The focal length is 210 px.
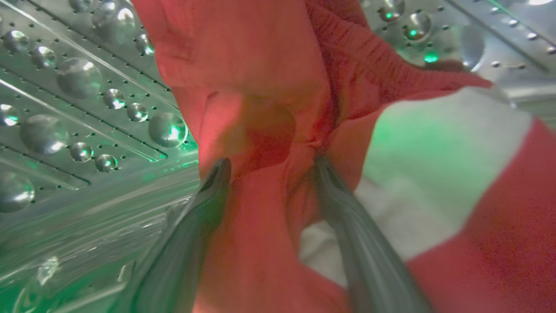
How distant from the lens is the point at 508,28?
187mm

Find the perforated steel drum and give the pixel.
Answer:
[87, 87]
